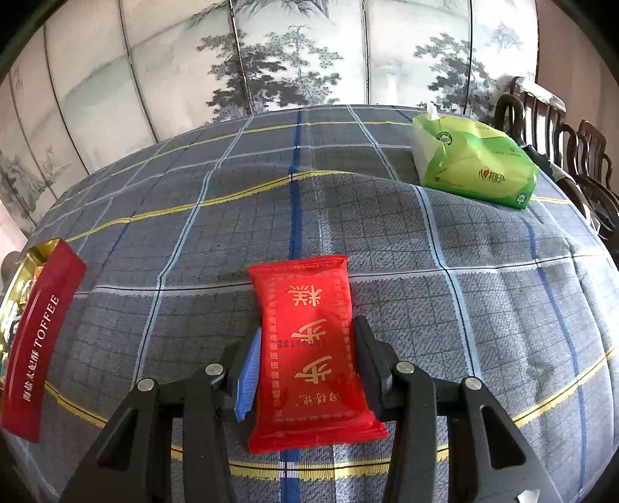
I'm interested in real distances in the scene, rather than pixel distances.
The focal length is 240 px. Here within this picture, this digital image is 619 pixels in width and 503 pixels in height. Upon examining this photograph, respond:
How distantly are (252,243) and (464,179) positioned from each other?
7.58 inches

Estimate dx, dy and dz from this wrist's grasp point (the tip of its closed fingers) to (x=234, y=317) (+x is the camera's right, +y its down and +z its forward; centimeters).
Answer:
(-4.6, -0.4, 0.9)

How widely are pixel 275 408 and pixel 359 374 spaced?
0.131 feet

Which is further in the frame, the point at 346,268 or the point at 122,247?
the point at 122,247

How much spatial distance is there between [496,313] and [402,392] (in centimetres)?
10.4

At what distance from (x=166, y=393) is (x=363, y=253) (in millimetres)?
138

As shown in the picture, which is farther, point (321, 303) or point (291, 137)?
point (291, 137)

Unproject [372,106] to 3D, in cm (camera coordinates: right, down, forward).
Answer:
(13.9, -33.7, 42.1)

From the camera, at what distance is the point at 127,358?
121 millimetres

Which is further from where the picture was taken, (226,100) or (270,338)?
(226,100)

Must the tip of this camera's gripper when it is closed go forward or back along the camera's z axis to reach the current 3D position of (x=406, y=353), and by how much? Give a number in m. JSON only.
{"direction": "back", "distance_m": 0.018}

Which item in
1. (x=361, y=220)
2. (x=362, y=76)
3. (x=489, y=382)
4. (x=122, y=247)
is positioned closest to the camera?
(x=489, y=382)

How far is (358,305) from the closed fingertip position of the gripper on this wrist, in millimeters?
30

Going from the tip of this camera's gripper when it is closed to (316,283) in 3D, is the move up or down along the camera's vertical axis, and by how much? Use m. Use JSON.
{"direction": "up", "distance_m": 0.026}

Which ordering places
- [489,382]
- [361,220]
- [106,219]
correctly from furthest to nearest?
[106,219], [361,220], [489,382]

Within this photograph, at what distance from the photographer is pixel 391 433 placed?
0.279 ft

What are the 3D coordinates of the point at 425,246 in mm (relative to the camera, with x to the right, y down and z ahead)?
(84, -12, 156)

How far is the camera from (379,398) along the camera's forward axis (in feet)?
0.22

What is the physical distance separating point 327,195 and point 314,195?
0.01m

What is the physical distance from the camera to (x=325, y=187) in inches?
7.66

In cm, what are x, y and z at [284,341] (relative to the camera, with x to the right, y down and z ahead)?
(-1.1, 3.6, 10.7)

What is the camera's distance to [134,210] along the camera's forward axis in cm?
24.2

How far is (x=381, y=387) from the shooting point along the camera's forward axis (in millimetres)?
68

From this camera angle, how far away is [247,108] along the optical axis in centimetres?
78.2

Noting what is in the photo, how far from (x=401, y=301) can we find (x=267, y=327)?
7.8 centimetres

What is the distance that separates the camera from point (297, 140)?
0.996 ft

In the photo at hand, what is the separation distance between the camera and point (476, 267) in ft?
0.46
